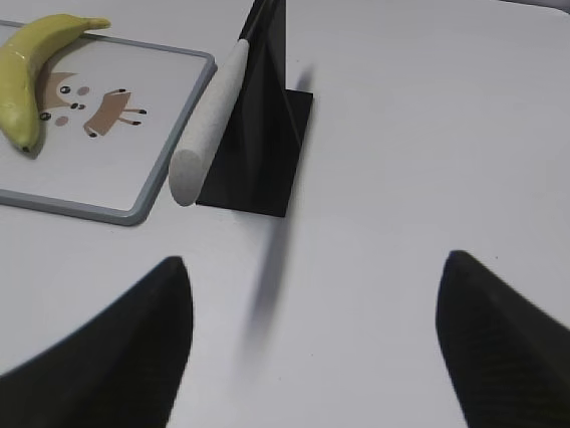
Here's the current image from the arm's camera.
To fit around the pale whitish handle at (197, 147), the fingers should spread 2.0 cm.
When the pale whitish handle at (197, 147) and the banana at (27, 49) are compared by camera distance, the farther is the banana.
